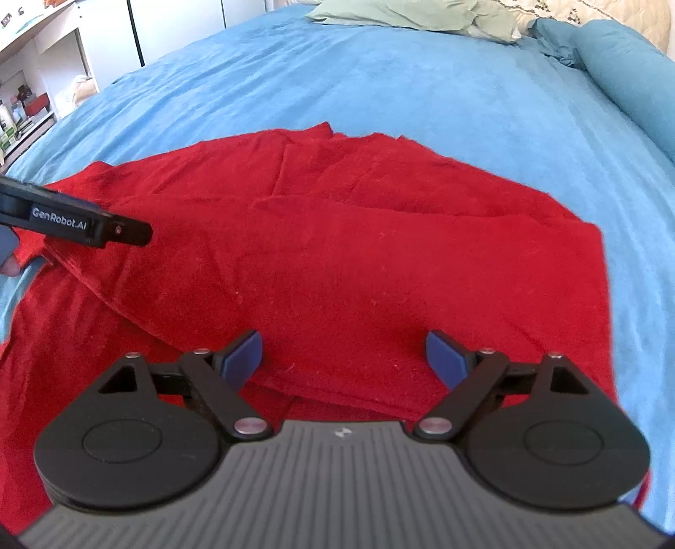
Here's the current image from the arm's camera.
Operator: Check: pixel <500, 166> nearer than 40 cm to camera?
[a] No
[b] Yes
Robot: [b]
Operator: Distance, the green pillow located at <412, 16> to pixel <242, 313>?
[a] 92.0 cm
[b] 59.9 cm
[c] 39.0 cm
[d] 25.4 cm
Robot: [a]
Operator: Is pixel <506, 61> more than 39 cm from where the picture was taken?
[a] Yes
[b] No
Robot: [a]
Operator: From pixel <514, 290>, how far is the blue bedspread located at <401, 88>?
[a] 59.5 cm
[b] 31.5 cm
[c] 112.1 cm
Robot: [b]
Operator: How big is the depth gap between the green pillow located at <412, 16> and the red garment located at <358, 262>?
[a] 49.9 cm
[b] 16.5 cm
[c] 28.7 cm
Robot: [a]
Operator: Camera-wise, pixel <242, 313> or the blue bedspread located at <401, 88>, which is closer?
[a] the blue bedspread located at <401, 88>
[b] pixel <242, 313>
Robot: [b]
